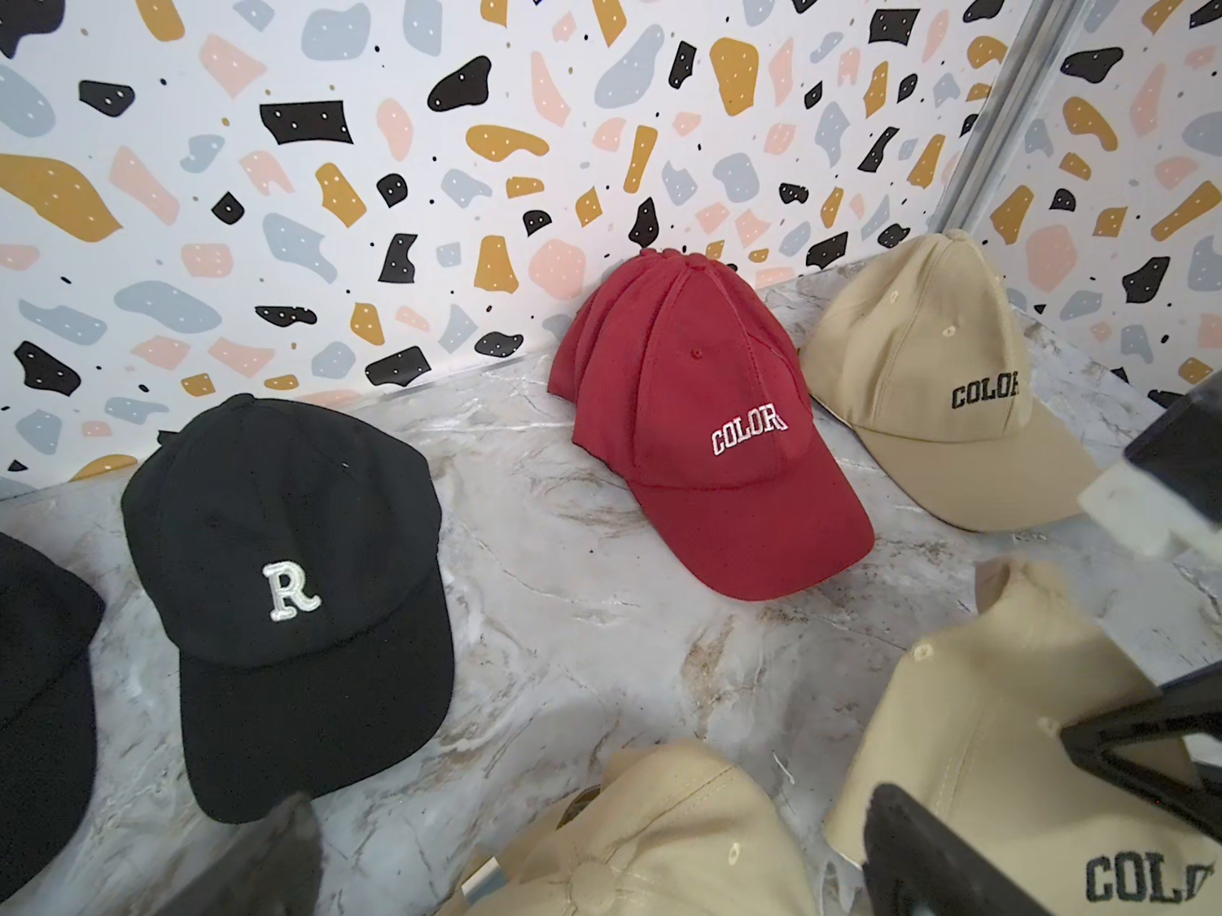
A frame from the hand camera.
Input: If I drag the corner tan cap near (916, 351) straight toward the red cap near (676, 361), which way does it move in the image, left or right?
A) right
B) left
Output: B
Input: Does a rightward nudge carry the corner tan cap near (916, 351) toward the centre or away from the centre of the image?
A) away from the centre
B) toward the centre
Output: A
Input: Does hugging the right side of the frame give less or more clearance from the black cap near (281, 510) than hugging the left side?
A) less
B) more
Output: B
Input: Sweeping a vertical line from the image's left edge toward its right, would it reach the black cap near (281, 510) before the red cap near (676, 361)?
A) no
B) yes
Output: B
